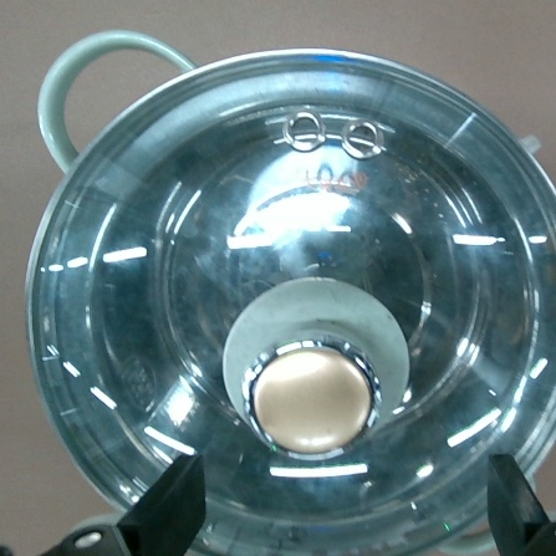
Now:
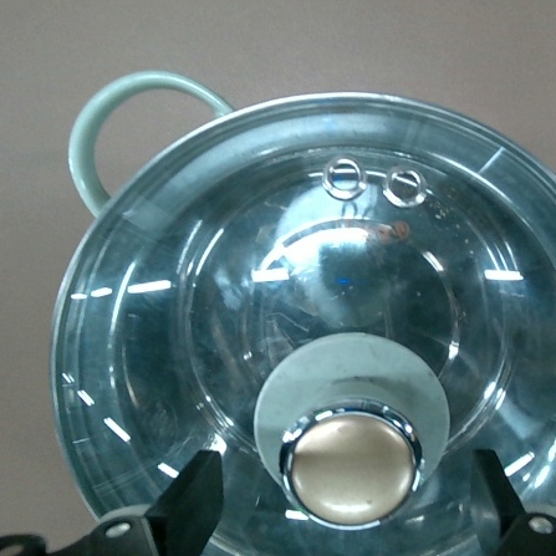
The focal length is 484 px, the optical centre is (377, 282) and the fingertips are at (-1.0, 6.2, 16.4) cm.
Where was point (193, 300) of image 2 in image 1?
[169, 266]
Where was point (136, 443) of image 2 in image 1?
[121, 410]
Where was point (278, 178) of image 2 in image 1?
[247, 140]
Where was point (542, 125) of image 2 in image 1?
[511, 91]
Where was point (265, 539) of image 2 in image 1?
[251, 494]
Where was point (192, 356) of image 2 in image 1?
[170, 321]
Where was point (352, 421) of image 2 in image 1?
[312, 356]
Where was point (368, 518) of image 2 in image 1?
[329, 446]
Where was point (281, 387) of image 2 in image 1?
[247, 330]
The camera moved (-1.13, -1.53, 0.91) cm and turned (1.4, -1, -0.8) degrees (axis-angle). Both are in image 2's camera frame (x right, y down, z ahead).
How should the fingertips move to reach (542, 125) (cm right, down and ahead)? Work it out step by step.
In image 1: (511, 91)
Lens distortion: small
With the camera's turn undone = (511, 91) rotated by (-1.4, 1, 0.8) degrees = (521, 106)
Parallax in x = 521 - 542 = -21 px
Pixels from centre = 521 - 377 = 144 px
Depth = (focal length × move right - pixels from centre × move ahead) / parallax = (484 × (-1.13) - 144 × 0.91) / (-21) = (-546.92 - 131.04) / (-21) = -677.96 / (-21) = 32.3 cm
Right of the camera ≈ 11.2 cm
Down from the camera ≈ -10.6 cm
Offset = (right, down, depth) - fingertips = (11.2, -10.6, 32.3) - (-1.0, 6.2, 16.4) = (12.2, -16.8, 15.9) cm
Would closing now pinch that exact spot? no
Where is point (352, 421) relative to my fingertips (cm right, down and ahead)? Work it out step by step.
In image 1: (312, 356)
Lens distortion: small
With the camera's turn undone = (312, 356) rotated by (-1.4, 1, 0.8) degrees = (319, 367)
Parallax in y = 367 - 421 = -54 px
Pixels from centre = 367 - 282 = 85 px
Depth = (focal length × move down - pixels from centre × move ahead) / parallax = (484 × (-1.53) - 85 × 0.91) / (-54) = (-740.52 - 77.35) / (-54) = -817.87 / (-54) = 15.1 cm
Right of the camera = (x - centre x) × depth / focal length = (352 - 377) × 15.1 / 484 = -0.8 cm
Down from the camera = (y - centre y) × depth / focal length = (421 - 282) × 15.1 / 484 = 4.3 cm
Offset = (right, down, depth) - fingertips = (-0.8, 4.3, 15.1) - (-1.0, 6.2, 16.4) = (0.2, -1.9, -1.3) cm
Would closing now pinch that exact spot? no
